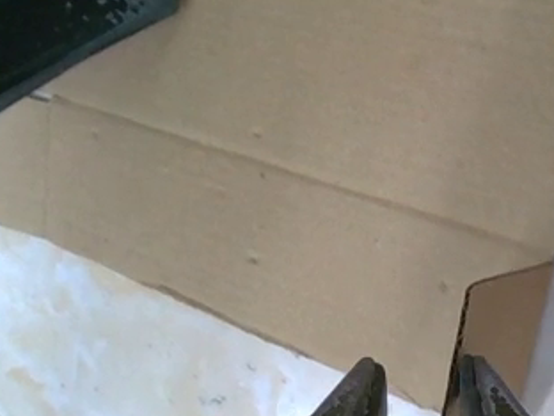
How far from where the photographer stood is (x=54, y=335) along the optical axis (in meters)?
0.292

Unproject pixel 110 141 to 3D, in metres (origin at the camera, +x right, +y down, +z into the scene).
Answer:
(-0.049, -0.020, 0.254)

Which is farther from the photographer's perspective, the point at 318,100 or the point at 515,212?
the point at 318,100

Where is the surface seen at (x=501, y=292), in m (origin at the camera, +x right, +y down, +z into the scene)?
(0.046, 0.017, 0.153)

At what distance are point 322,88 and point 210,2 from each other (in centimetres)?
4.2

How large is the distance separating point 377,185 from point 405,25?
39 millimetres

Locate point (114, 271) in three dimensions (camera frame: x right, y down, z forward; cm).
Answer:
(-5.1, 2.1, 26.4)

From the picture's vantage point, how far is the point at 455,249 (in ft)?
0.596

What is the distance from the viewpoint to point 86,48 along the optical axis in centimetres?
21.6

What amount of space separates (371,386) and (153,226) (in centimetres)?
13.8

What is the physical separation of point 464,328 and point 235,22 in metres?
0.110

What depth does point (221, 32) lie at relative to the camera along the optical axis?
21.8 cm

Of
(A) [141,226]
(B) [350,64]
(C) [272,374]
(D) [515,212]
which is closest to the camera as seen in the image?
(D) [515,212]

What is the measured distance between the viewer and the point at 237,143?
22.1 cm

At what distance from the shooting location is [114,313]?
0.881 ft

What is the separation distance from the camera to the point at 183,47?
0.228m

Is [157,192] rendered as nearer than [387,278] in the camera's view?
No

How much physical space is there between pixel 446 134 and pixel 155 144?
3.82 inches

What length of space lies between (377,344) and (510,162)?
0.204 ft

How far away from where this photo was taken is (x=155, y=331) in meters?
0.256

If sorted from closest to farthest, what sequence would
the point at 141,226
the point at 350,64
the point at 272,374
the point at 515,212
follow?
the point at 515,212, the point at 350,64, the point at 272,374, the point at 141,226

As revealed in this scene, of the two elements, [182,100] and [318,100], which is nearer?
[318,100]

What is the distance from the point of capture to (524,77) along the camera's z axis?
0.538 feet
